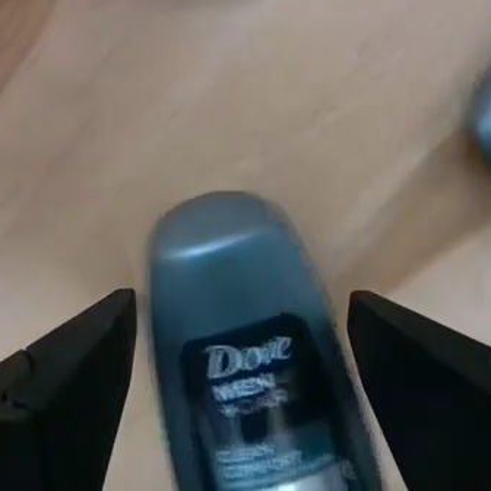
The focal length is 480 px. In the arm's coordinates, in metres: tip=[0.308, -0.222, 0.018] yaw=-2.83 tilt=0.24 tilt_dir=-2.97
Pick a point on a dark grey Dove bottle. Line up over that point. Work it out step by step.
Dark grey Dove bottle: pixel (247, 352)
Going straight down, the gripper lands at: (240, 314)
Offset right in the picture ≈ -0.004 m
Offset up in the picture ≈ 0.003 m
Picture right, in the arm's axes = (cos(yaw), sin(yaw)) = (cos(-2.83), sin(-2.83)) = (-0.952, -0.307)
Picture up, in the arm's axes = (-sin(yaw), cos(yaw)) = (0.307, -0.952)
Move = offset right · picture right + offset up · picture up = -0.004 · (-0.952, -0.307) + 0.003 · (0.307, -0.952) = (0.005, -0.002) m
Goal = tip + move = (0.308, -0.222) + (0.005, -0.002) = (0.313, -0.224) m
Distance to move = √(0.005² + (-0.002)²) = 0.005 m
Lined up before the move (within 0.02 m)? 0.005 < 0.02, so yes
